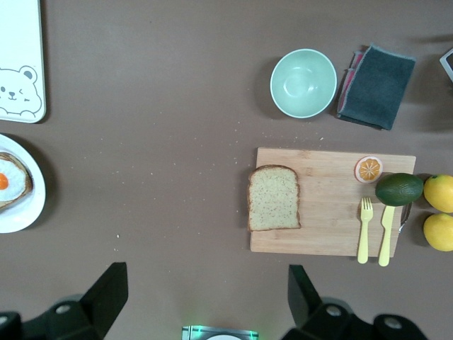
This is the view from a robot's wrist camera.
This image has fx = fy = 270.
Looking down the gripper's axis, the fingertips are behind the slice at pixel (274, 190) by 40 cm.
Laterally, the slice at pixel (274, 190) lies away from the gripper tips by 11 cm to the right.
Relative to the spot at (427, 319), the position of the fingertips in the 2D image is higher.
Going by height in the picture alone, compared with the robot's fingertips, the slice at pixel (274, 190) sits higher.
